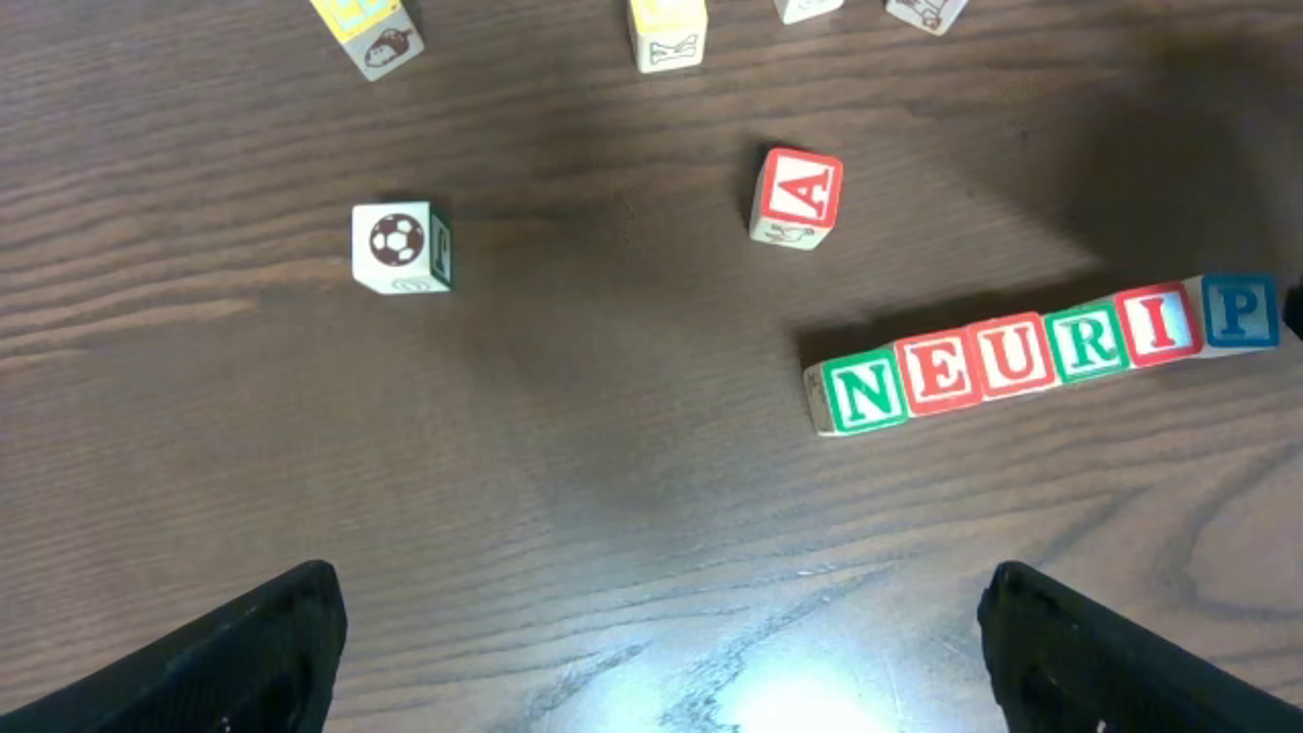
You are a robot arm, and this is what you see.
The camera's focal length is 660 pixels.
If pixels are streamed from the bottom row upward, does the block at pixel 799,186 arrive before the cube at pixel 658,53?
Answer:
yes
Which has less clearance from the photo's bottom edge, the block at pixel 799,186 or the cube at pixel 658,53?
Answer:
the block
